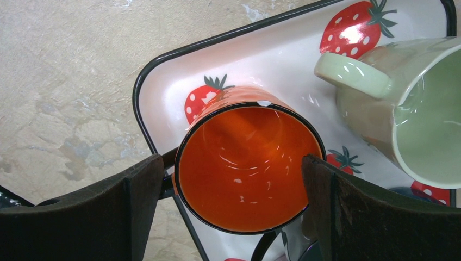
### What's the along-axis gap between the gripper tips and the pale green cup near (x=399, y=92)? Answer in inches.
0.5

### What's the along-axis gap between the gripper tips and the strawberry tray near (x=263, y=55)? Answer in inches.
3.7

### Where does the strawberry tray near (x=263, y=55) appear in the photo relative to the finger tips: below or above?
above

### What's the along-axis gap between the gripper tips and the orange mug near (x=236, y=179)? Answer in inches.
0.4

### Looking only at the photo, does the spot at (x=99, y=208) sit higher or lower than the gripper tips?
lower

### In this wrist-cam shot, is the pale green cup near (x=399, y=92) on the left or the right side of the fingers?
right

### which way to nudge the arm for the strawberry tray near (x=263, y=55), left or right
right

